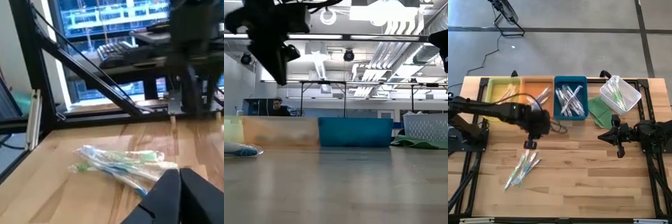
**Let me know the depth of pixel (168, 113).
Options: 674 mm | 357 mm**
674 mm

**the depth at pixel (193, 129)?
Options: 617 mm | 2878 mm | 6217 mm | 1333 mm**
617 mm

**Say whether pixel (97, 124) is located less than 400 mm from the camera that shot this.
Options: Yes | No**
No

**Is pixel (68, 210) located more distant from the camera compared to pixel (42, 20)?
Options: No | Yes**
No

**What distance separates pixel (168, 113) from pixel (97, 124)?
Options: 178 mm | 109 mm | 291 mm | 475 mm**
178 mm

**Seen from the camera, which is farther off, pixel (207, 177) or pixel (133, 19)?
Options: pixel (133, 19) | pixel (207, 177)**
pixel (133, 19)

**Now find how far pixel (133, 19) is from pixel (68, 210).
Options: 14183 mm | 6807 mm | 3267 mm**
3267 mm

